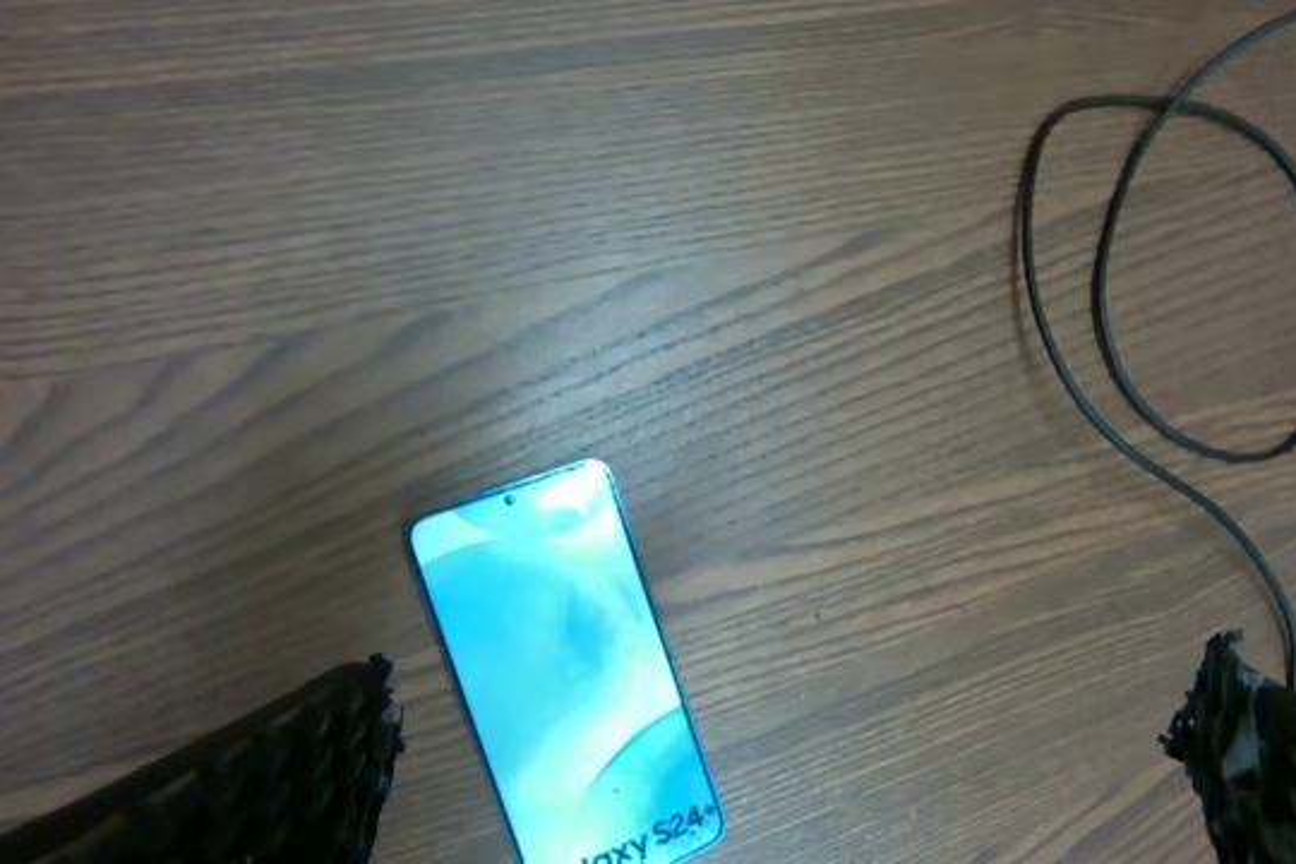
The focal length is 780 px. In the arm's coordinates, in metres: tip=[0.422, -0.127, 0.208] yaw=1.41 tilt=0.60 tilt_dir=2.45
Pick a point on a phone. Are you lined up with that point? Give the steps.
Phone: at (538, 598)
Where the gripper would land if lowered straight down: (582, 552)
Error right in the image: about -0.015 m
Error up in the image: about -0.017 m
Image right, in the arm's axes = (cos(yaw), sin(yaw)) = (cos(1.41), sin(1.41)) = (0.160, 0.987)
Image up, in the arm's axes = (-sin(yaw), cos(yaw)) = (-0.987, 0.160)
Move = error right * image right + error up * image up = -0.015 * (0.160, 0.987) + (-0.017) * (-0.987, 0.160) = (0.014, -0.018) m
Goal = tip + move = (0.422, -0.127) + (0.014, -0.018) = (0.436, -0.145) m
Distance to move = sqrt(0.014^2 + (-0.018)^2) = 0.023 m
Lined up (within 0.02 m)? 0.023 >= 0.02, so no
